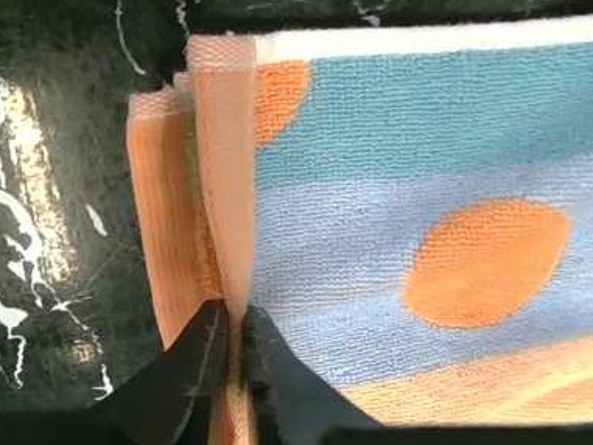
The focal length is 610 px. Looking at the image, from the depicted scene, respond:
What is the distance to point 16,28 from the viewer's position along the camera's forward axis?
14.3cm

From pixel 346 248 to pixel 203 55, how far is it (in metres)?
0.064

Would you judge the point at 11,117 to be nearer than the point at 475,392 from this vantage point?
Yes

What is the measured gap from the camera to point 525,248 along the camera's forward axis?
182 millimetres

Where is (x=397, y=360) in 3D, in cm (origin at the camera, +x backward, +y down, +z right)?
(-18.6, 4.2, 3.0)

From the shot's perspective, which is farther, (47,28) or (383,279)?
(383,279)

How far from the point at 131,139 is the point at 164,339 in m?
0.059

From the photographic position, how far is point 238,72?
0.148 metres

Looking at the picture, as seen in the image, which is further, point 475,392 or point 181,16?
point 475,392

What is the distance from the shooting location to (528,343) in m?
0.194

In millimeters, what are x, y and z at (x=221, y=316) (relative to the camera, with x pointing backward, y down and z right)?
(-148, 23, -19)

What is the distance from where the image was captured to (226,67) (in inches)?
5.78

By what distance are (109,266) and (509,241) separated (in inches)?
4.52

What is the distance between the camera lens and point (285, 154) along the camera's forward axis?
0.520 ft

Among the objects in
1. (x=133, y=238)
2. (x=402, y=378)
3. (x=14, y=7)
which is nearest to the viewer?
(x=14, y=7)

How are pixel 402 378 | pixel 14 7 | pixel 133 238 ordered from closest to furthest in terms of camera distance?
pixel 14 7 < pixel 133 238 < pixel 402 378

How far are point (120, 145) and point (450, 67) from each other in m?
0.087

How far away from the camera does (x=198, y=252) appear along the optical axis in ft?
0.536

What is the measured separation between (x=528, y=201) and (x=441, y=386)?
0.206ft

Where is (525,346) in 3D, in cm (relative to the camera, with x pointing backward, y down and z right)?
(-19.4, 3.9, 7.1)

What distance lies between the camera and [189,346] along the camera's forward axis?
113mm

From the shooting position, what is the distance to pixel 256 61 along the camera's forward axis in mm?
149

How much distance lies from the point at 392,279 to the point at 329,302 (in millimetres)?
20
